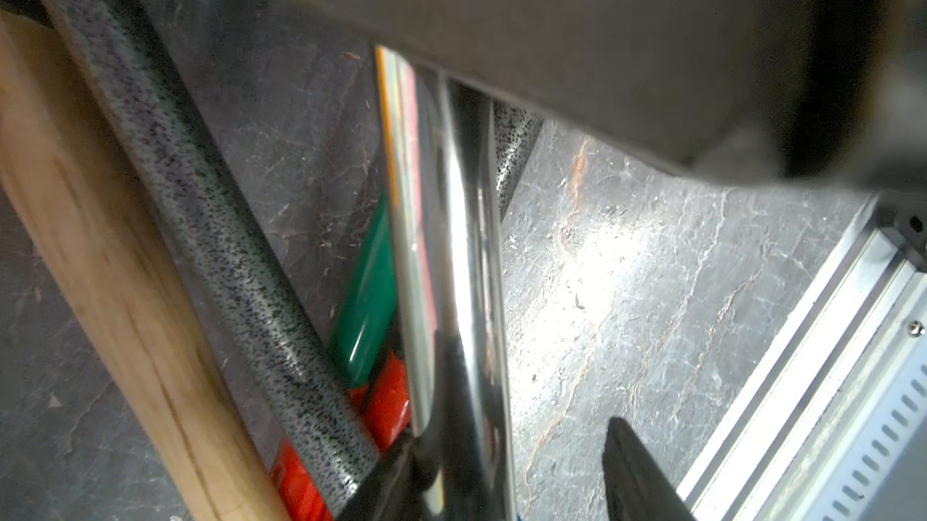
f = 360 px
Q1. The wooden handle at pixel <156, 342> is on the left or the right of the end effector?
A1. The answer is left.

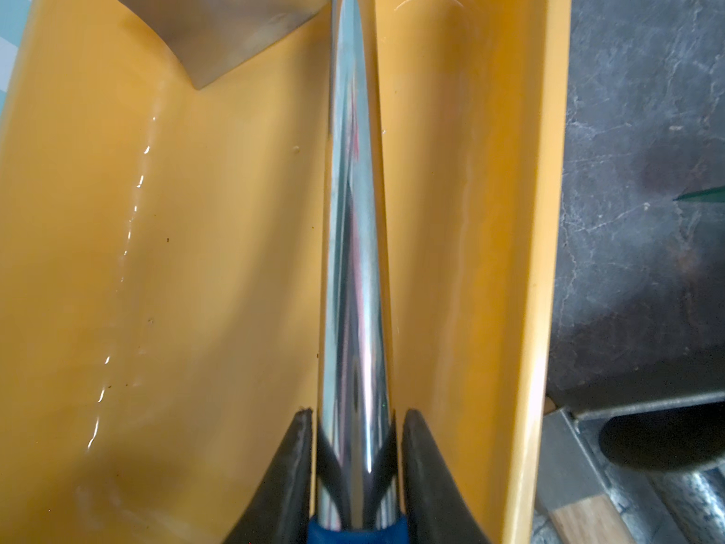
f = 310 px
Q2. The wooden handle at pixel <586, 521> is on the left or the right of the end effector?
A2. The answer is right.

